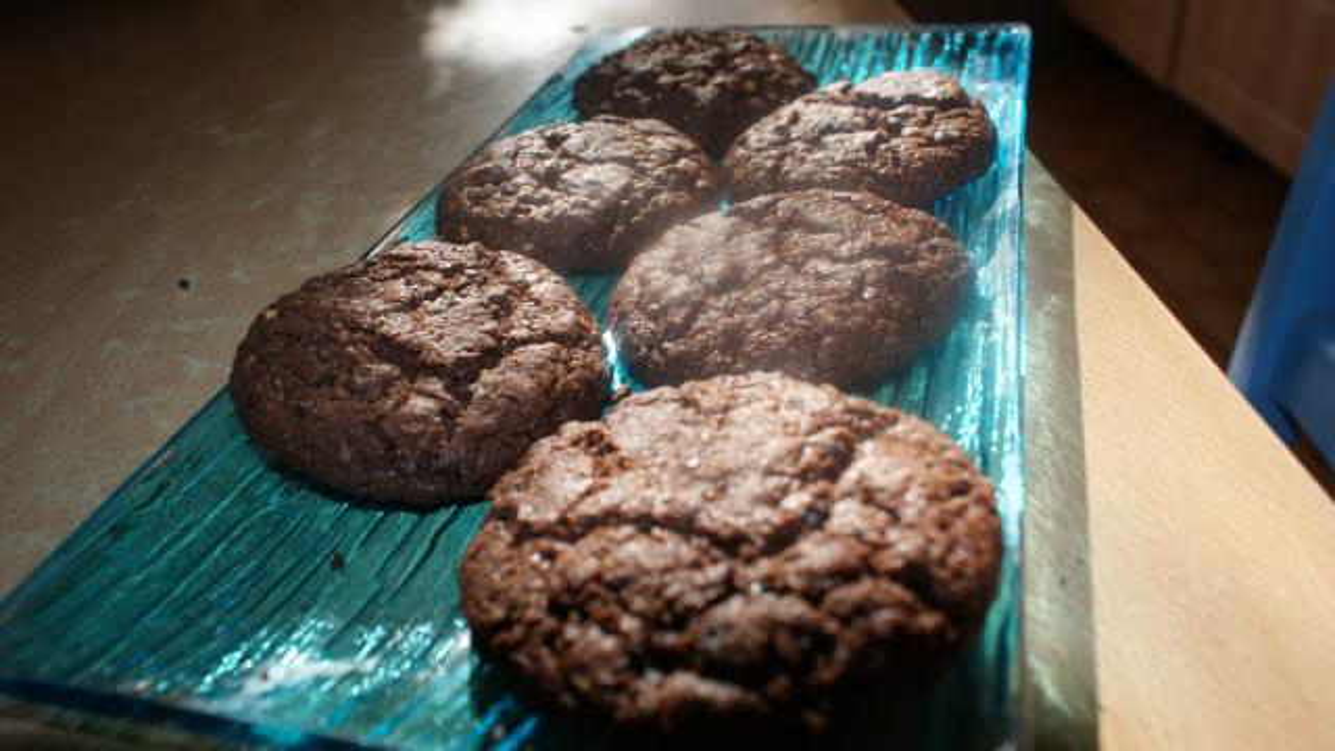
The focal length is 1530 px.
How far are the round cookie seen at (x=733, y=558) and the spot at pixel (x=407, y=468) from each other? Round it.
7 centimetres
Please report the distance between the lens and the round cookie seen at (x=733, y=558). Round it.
23 centimetres
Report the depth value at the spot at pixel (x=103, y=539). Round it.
27 centimetres
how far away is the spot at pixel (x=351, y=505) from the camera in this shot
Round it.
28 centimetres
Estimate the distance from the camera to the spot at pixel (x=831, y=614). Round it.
22 centimetres
